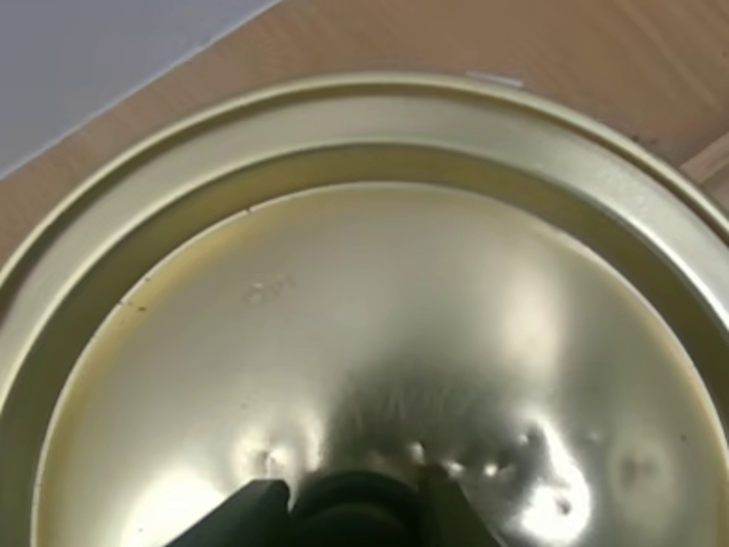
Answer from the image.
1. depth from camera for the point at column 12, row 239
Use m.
0.270 m.
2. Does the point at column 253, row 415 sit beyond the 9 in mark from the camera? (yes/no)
No.
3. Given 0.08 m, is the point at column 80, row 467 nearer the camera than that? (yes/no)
No.
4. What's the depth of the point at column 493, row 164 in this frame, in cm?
13.4 cm.
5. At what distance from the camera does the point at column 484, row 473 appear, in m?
0.134 m.
